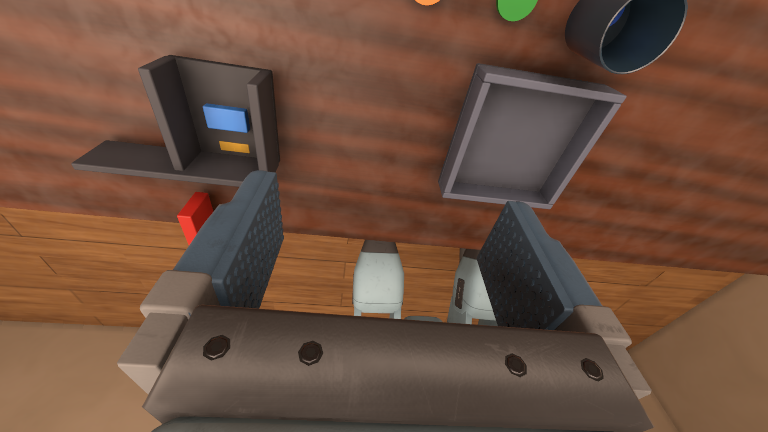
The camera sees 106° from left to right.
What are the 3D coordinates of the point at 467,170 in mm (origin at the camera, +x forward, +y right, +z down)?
(458, 130, -71)

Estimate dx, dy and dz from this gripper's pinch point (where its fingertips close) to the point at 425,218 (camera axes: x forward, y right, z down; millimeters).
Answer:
(402, 73, 3)

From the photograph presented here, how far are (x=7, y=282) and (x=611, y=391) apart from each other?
2956 mm

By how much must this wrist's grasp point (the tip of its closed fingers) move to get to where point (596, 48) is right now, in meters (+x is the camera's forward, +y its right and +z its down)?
(0.163, 0.211, -0.170)

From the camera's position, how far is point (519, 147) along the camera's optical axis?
1.424ft

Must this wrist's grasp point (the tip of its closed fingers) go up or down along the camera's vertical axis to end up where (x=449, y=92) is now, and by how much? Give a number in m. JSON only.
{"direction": "up", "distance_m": 0.165}

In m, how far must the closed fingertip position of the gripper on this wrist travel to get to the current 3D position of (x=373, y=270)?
0.654

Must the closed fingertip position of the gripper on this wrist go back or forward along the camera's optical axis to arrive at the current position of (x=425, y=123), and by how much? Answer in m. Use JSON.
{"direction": "forward", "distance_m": 0.283}

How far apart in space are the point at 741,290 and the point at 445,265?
78.62 inches

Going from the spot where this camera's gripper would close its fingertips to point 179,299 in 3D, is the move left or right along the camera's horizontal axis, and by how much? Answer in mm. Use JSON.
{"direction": "left", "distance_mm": 50}

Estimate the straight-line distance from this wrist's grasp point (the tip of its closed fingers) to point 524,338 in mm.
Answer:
75

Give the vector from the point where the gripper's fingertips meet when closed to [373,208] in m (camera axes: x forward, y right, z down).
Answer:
(0.383, -0.021, -0.015)

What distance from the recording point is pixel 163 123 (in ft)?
1.122

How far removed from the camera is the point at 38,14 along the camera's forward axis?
0.322m

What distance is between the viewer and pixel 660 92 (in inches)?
15.51

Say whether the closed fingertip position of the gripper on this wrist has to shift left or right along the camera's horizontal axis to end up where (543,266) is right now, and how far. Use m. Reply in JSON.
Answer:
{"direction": "right", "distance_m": 0.050}

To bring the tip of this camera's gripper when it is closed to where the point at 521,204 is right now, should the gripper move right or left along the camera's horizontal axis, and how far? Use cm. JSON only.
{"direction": "right", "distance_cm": 5.4}

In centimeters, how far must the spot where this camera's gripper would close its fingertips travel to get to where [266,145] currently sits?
29.8

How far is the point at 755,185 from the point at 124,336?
3.127 meters

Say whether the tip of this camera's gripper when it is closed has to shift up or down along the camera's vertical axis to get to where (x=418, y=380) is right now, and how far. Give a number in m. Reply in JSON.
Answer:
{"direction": "down", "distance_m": 0.030}
